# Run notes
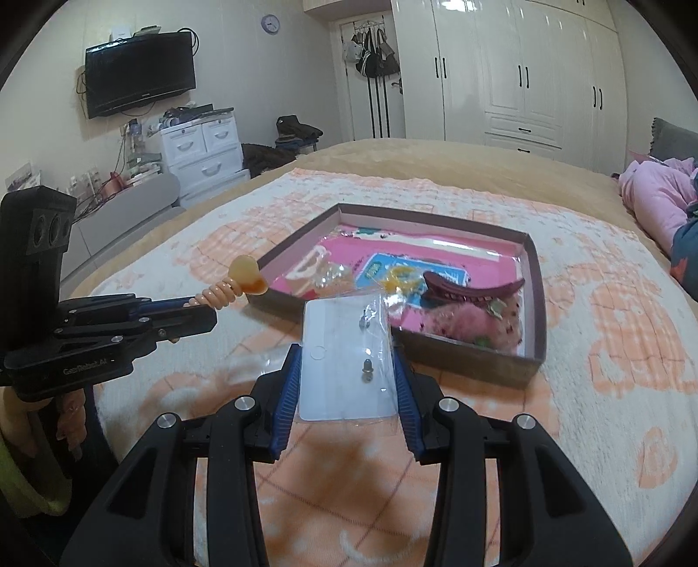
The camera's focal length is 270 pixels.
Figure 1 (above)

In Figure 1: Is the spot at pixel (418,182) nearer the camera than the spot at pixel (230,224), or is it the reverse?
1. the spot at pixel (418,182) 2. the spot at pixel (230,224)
2
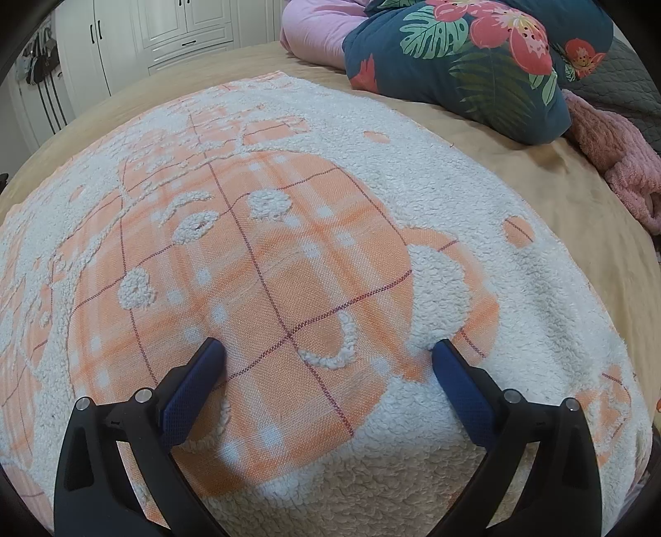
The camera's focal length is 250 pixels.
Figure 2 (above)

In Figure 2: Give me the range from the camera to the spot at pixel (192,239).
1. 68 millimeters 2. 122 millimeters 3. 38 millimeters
2
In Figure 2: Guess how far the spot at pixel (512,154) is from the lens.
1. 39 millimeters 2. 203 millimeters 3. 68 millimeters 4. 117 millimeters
2
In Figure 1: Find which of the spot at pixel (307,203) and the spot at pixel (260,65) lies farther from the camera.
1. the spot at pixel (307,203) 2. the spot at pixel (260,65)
2
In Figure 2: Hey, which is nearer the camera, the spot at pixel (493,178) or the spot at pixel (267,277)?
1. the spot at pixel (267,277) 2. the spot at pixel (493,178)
1
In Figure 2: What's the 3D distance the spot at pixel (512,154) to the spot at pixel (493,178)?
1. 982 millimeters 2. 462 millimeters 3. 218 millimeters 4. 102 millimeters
4
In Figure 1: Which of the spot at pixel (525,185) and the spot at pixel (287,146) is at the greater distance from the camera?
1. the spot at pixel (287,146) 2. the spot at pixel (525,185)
1
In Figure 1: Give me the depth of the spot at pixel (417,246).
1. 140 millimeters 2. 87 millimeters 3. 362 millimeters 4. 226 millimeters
3
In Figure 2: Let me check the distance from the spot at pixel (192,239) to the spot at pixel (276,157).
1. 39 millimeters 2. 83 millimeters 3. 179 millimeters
2
